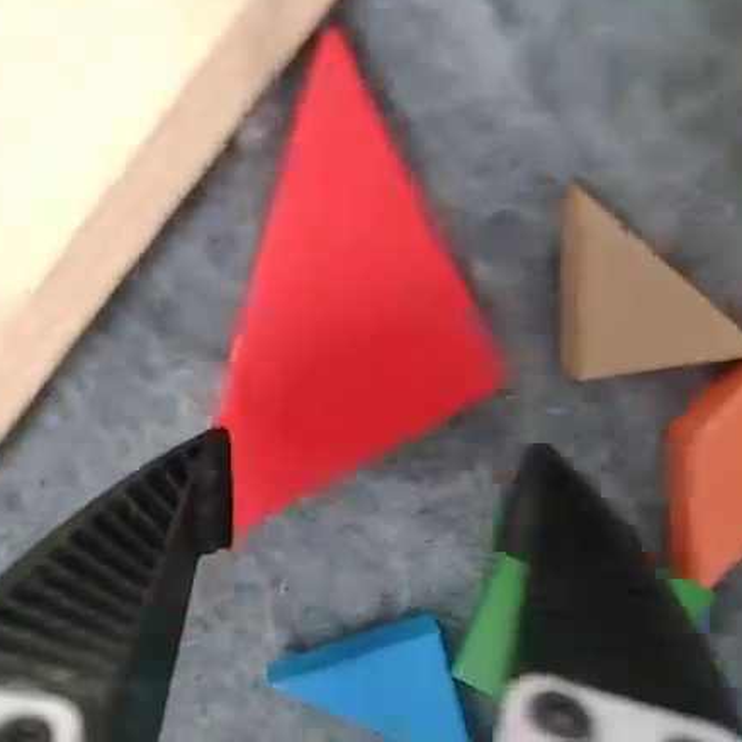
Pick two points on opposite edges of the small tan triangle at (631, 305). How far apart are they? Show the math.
Real size ≈ 2.5 cm
Opposite edges: (569, 376), (669, 264)
Size in pixels = sqrt((669 - 569)^2 + (376 - 264)^2) = 150 px
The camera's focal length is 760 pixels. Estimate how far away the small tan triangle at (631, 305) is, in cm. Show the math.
Distance = focal length * real size / size in pixels = 760 * 2.5 / 150 = 12.7 cm
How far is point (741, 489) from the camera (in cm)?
14.0
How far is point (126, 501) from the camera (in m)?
0.104
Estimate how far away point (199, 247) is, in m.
0.138
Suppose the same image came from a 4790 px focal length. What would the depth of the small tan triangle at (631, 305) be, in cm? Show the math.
Distance = focal length * real size / size in pixels = 4790 * 2.5 / 150 = 79.8 cm
